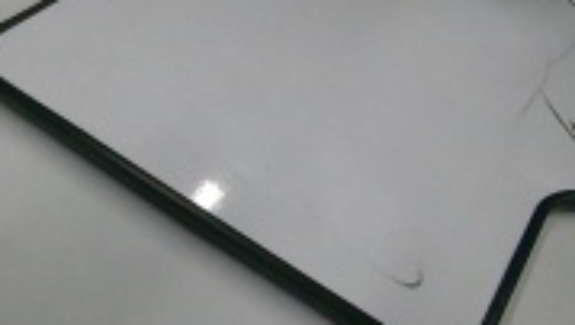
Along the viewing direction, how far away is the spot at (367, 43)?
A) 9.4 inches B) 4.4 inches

A

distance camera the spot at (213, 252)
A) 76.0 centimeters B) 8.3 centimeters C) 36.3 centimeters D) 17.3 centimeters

D

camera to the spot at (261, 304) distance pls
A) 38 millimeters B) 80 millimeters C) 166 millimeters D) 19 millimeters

C

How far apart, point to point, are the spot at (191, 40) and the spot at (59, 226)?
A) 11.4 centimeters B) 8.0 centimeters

B

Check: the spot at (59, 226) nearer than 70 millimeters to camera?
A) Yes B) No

B

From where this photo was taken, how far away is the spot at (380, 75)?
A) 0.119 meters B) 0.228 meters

B

